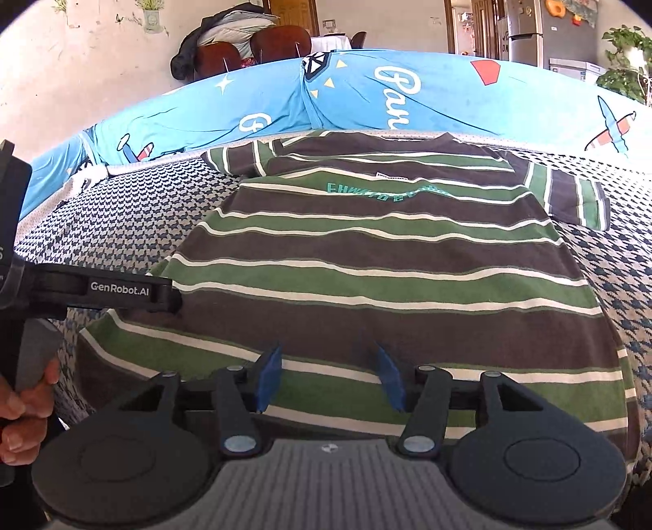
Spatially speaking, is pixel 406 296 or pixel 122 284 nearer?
pixel 122 284

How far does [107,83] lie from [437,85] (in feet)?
5.049

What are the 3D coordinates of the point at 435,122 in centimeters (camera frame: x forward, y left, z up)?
(47.5, -19.6, 29.3)

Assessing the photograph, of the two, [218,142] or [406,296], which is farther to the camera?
[218,142]

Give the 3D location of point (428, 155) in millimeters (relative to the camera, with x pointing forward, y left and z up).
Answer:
(378, -139, 177)

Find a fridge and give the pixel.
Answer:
(529, 32)

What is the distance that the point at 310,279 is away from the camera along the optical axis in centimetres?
22.0

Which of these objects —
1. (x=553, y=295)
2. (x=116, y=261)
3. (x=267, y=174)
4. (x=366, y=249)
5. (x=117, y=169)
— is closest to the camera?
(x=553, y=295)

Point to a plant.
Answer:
(628,61)

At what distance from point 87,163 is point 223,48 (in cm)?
122.6

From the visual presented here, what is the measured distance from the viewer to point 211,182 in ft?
1.419

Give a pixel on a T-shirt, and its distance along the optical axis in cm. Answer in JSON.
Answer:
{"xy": [387, 261], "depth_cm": 23.0}

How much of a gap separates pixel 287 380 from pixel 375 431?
0.056m

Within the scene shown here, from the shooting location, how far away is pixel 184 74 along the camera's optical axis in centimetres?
139.1

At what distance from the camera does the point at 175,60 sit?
4.263ft

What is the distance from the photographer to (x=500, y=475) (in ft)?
0.137

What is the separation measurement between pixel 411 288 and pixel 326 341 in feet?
0.229

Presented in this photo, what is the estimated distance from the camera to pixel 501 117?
1.421 ft

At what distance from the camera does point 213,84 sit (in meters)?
0.532

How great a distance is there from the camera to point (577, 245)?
22.4 centimetres
